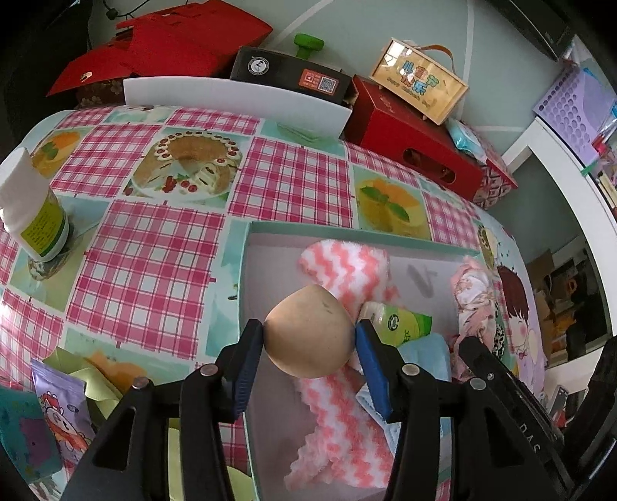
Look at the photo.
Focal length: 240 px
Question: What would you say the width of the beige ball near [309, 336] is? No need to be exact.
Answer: Roughly 46 mm.

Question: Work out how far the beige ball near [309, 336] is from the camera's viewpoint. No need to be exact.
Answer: Roughly 109 mm.

